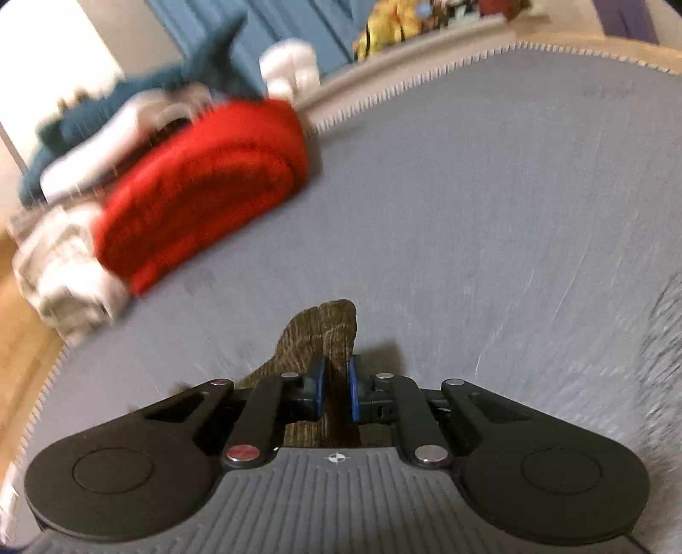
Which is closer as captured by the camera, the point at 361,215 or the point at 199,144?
the point at 361,215

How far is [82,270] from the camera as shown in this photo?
26.70 inches

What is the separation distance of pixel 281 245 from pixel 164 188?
310mm

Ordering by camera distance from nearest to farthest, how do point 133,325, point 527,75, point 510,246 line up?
point 510,246 → point 527,75 → point 133,325

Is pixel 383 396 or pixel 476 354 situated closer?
pixel 383 396

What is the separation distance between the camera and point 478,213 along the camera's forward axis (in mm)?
256

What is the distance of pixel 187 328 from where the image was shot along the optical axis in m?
0.42

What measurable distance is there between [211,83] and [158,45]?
3.380ft

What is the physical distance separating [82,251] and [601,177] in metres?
1.08

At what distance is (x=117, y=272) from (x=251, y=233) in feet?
1.48

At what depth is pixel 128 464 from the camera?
46mm

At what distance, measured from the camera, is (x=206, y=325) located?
388 millimetres

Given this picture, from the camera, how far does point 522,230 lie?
213 millimetres

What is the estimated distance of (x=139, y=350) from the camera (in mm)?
476

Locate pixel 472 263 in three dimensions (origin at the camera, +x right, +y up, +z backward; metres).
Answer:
(0.098, 0.017, -0.221)

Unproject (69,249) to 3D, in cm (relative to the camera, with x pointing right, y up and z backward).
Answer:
(-79.5, 10.8, -66.9)

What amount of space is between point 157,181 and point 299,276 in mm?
409

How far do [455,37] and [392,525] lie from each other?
1186 millimetres

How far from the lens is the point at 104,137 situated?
22.88 inches

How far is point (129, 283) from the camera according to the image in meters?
0.73

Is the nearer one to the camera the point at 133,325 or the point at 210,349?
the point at 210,349

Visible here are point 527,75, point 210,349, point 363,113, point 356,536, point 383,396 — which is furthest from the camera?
point 363,113

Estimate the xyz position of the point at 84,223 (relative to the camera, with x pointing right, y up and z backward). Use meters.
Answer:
(-0.698, 0.173, -0.640)
